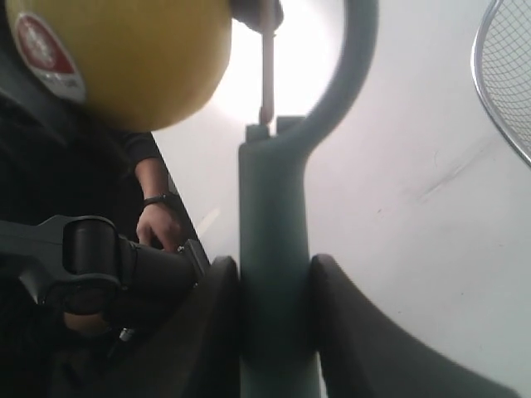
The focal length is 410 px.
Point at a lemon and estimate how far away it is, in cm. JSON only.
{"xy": [125, 59], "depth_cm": 9.4}
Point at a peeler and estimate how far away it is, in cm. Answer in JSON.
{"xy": [274, 241], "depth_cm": 10.2}
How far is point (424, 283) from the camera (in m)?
0.309
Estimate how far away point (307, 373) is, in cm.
10.0
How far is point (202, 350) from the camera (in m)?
0.076
